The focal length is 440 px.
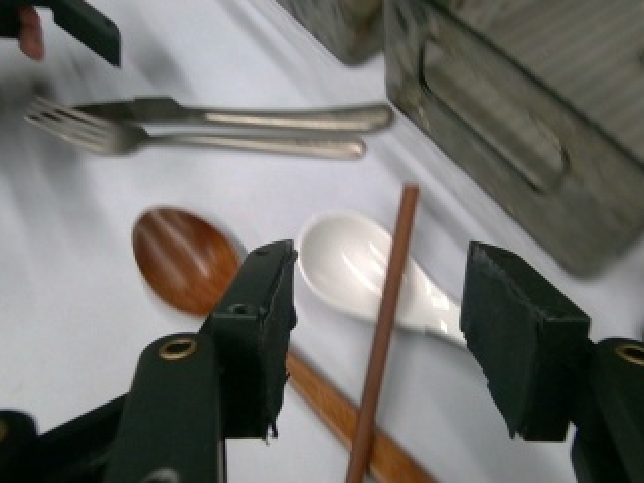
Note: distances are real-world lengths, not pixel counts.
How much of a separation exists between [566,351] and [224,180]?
0.20 m

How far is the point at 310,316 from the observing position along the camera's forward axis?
0.20 metres

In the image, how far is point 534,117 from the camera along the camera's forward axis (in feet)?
0.51

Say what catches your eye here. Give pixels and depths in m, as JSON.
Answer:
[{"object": "brown chopstick", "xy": [383, 333], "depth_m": 0.178}, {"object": "wooden spoon", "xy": [184, 254], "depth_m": 0.207}, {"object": "white ceramic spoon", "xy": [363, 268], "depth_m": 0.195}]

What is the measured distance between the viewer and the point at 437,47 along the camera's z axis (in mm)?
183

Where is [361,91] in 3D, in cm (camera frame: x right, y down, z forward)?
(2.3, -8.9, 25.9)

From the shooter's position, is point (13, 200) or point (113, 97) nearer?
point (13, 200)

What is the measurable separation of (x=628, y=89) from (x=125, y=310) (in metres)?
0.29

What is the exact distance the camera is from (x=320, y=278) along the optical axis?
19.2cm

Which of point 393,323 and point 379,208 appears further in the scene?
point 379,208

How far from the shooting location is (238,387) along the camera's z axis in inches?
2.88

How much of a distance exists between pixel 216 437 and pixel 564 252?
0.18m

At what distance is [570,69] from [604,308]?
0.14m

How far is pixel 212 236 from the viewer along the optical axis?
21.2 cm

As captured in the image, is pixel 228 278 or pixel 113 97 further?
pixel 113 97

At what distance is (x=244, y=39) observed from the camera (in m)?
0.29

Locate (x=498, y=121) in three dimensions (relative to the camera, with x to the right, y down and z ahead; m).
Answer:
(0.072, -0.049, 0.175)

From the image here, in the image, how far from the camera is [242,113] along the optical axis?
25.8 cm
